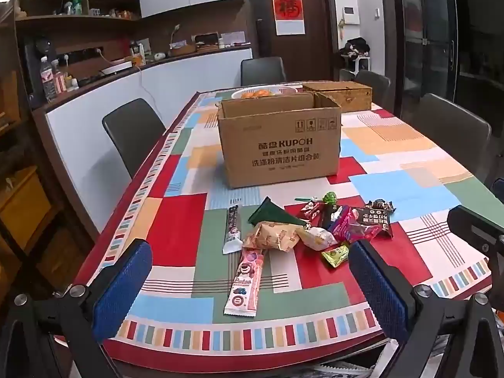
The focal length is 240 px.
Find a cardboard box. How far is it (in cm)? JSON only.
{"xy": [279, 137], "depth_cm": 43.4}
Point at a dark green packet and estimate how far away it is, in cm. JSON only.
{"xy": [269, 211], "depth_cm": 39.4}
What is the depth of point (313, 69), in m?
2.580
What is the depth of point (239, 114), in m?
0.550
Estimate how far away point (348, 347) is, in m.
0.198
